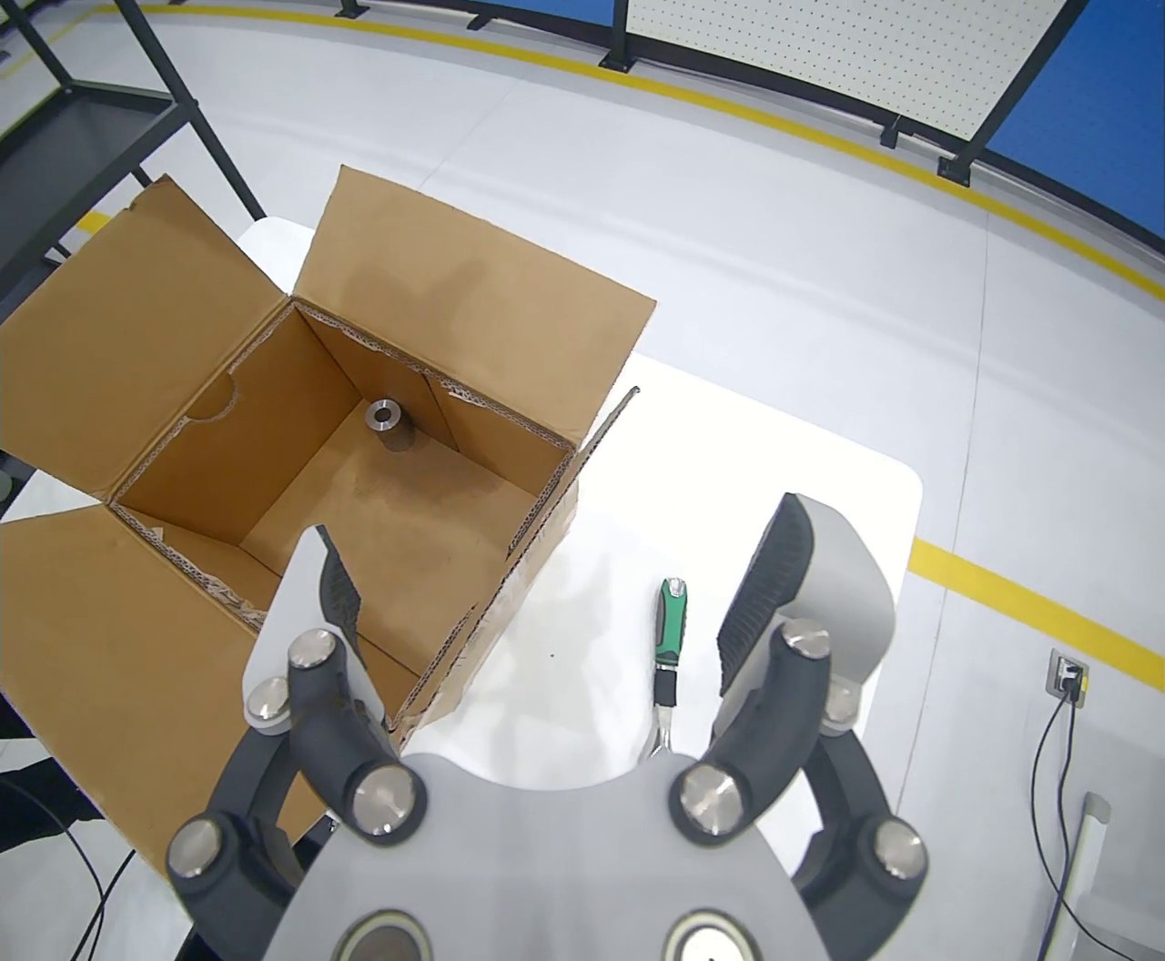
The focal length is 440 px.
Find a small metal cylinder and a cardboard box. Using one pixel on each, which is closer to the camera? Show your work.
Small metal cylinder: at (386, 419), depth ≈ 47.6 cm
Cardboard box: at (204, 401), depth ≈ 36.5 cm
Compare the depths: 36.5 < 47.6
Closer to the camera: cardboard box
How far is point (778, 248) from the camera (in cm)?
145.9
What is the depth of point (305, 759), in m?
0.065
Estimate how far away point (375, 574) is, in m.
0.454
